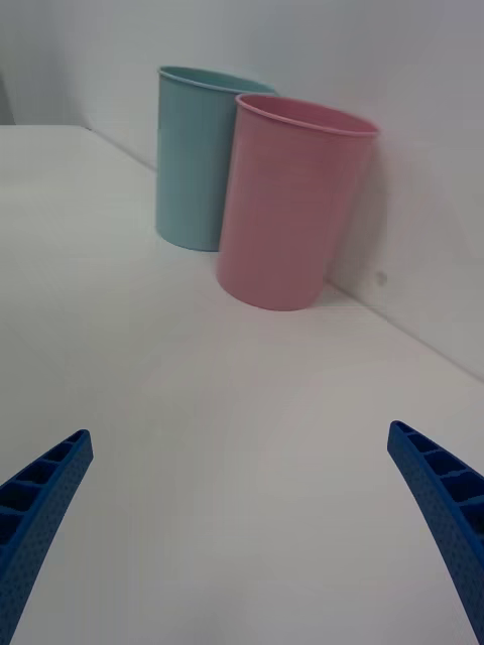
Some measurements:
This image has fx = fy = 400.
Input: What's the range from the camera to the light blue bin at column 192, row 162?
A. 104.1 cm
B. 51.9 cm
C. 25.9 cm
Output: B
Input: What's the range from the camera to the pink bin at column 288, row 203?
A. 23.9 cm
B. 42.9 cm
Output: B
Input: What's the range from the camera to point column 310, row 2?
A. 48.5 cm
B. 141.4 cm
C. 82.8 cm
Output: A
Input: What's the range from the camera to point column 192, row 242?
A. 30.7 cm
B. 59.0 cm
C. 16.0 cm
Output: B
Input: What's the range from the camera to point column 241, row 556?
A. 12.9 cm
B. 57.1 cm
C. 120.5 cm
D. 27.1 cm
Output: D
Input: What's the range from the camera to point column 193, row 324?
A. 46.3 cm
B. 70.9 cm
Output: A
